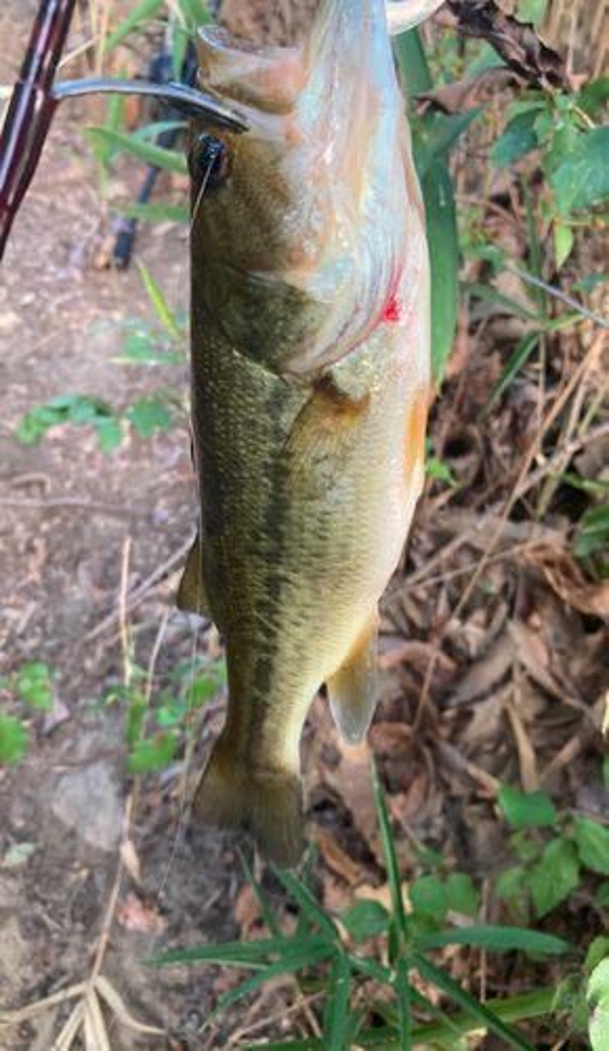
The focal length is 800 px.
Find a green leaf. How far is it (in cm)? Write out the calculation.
Location: (442, 263)
Edge pixels: (439, 160), (439, 385)
Span in the image = 385 - 160 = 225 px
Real span: about 11.0 cm
Depth = focal length * real span / span in the image = 800 * 11.0 / 225 = 39.1 cm
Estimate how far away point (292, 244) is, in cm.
27.8
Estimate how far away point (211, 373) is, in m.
0.298
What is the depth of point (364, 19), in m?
0.249
